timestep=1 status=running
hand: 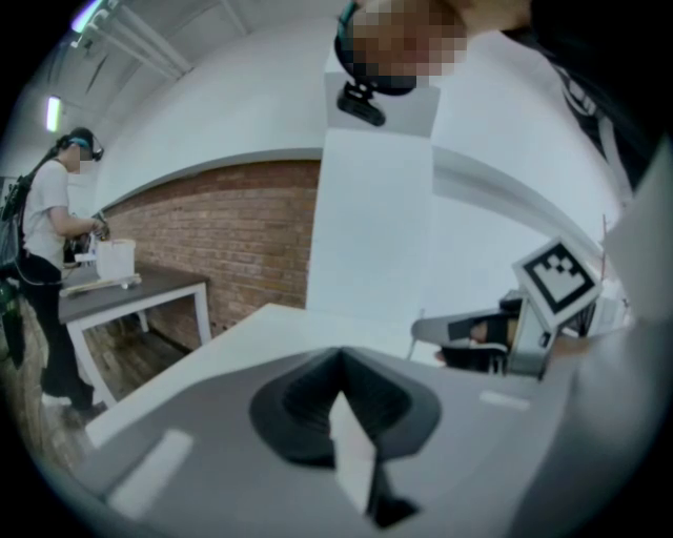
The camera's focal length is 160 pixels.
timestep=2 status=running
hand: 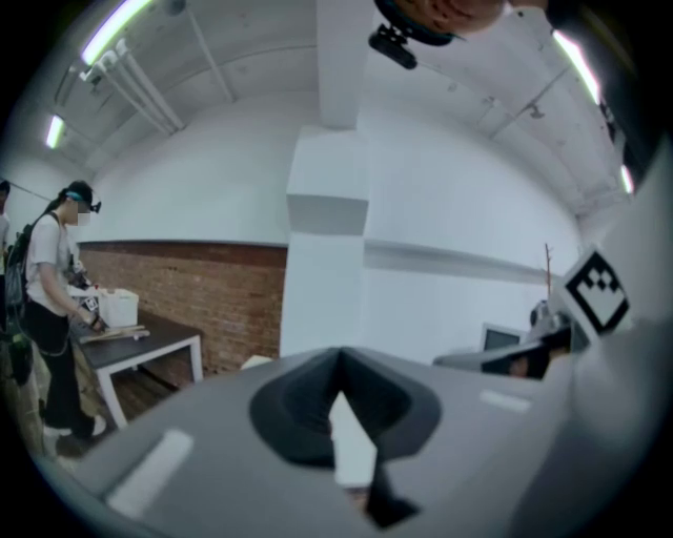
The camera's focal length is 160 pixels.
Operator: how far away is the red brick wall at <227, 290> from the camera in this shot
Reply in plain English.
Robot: The camera sees the red brick wall at <227, 290> at a depth of 97.1 cm.
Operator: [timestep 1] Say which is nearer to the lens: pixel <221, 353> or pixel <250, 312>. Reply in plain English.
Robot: Depth-wise, of pixel <221, 353> and pixel <250, 312>, the nearer is pixel <221, 353>.
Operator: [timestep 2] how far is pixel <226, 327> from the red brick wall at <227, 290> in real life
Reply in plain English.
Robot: The direct distance between the red brick wall at <227, 290> and pixel <226, 327> works out to 26.2 cm.
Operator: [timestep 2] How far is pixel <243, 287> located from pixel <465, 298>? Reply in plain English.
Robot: The segment joining pixel <243, 287> and pixel <465, 298> has a length of 163.9 cm.
